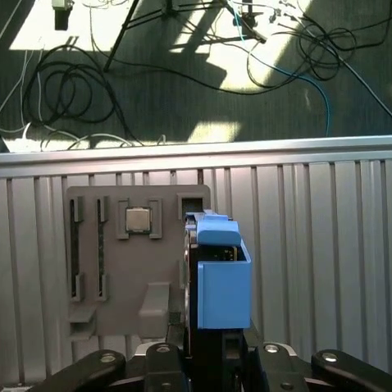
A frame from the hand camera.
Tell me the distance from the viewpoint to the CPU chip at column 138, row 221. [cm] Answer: 45.7 cm.
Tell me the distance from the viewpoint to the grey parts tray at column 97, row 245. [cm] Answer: 44.7 cm.
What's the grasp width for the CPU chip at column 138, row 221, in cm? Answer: 3.4 cm.
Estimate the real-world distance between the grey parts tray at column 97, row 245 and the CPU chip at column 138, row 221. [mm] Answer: 65 mm.
